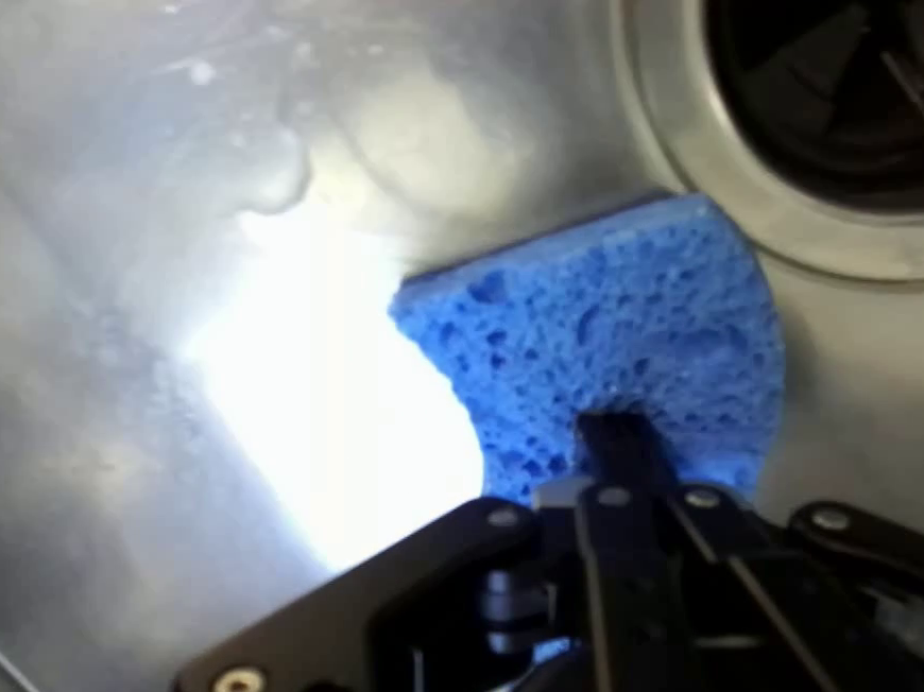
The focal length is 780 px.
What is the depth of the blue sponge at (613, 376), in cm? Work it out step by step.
Physical size ≈ 6.5 cm
Endpoints: (471, 423), (778, 322)
Size in pixels = sqrt((778 - 471)^2 + (423 - 322)^2) = 323 px
Distance from the camera = focal length * physical size / size in pixels = 780 * 6.5 / 323 = 15.7 cm
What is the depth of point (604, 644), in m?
0.086
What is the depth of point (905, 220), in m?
0.160
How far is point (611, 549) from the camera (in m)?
0.106
